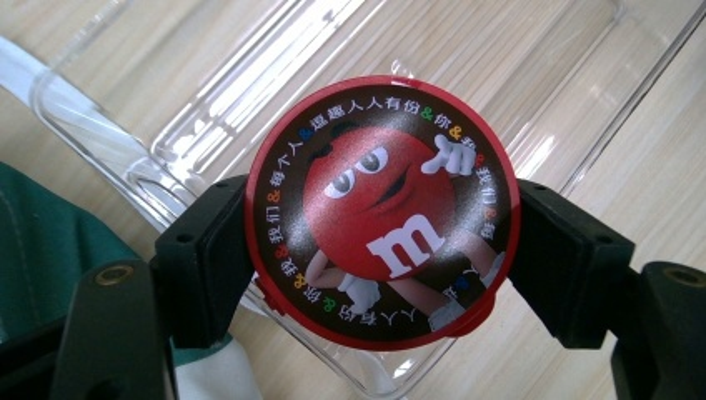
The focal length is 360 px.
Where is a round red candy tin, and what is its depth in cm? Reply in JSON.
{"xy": [383, 194], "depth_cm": 8.6}
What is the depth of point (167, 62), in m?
0.198
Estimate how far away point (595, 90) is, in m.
0.217
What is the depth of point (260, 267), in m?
0.086
